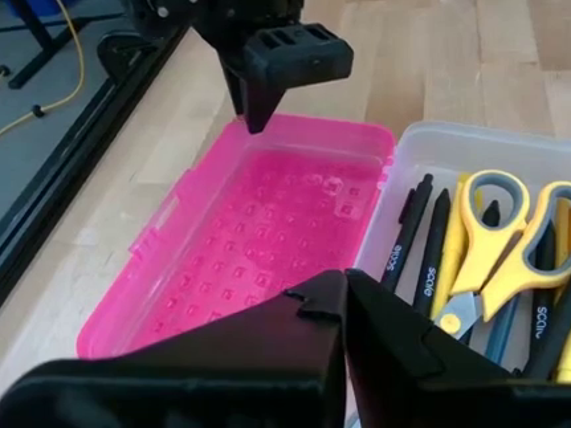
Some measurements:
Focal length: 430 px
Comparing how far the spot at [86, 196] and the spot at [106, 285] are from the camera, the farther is the spot at [86, 196].
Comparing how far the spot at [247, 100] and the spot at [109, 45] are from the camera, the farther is the spot at [109, 45].
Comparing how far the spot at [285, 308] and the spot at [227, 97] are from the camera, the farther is the spot at [227, 97].
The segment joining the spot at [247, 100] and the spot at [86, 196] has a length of 172 millimetres.
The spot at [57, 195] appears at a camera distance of 367 millimetres.
